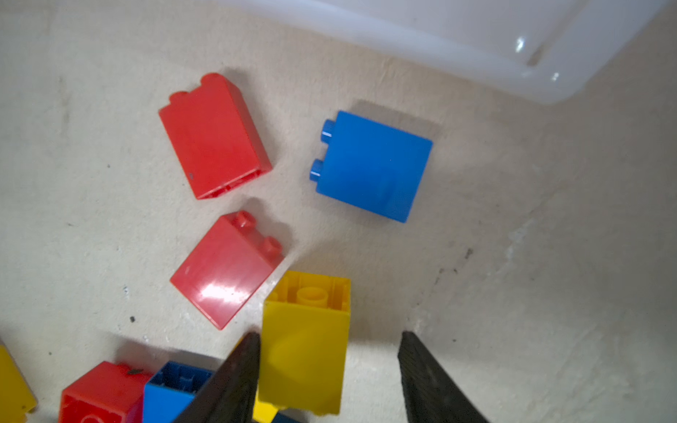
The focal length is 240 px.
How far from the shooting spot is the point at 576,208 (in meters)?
0.110

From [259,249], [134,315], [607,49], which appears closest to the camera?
[607,49]

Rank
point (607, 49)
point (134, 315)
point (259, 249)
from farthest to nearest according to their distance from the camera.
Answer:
point (134, 315) > point (259, 249) > point (607, 49)

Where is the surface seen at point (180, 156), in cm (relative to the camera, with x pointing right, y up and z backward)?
(-6.6, 2.2, -10.1)

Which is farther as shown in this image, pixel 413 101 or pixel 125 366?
pixel 125 366

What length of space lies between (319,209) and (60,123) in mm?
136

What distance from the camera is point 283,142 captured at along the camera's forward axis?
113 mm

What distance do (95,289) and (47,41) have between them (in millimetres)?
118

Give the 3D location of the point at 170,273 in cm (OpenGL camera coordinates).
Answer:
(-8.7, -3.0, -12.4)

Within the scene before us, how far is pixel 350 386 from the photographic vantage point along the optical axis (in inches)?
4.94

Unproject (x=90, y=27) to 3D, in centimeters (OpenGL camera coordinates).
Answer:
(-11.7, 8.2, -11.1)

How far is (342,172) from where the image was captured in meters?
0.098

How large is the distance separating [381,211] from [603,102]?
101 millimetres

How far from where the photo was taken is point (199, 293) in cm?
10.8

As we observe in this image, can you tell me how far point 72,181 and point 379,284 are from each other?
16.3 cm

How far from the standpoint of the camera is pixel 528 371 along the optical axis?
11.9cm

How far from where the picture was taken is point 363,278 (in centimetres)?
11.9

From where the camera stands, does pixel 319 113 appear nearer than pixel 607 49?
No

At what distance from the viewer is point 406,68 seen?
0.349ft

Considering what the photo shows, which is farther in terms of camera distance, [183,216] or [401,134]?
[183,216]

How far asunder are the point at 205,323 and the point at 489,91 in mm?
169

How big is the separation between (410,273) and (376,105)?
74mm

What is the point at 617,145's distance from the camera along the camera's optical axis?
4.17 inches
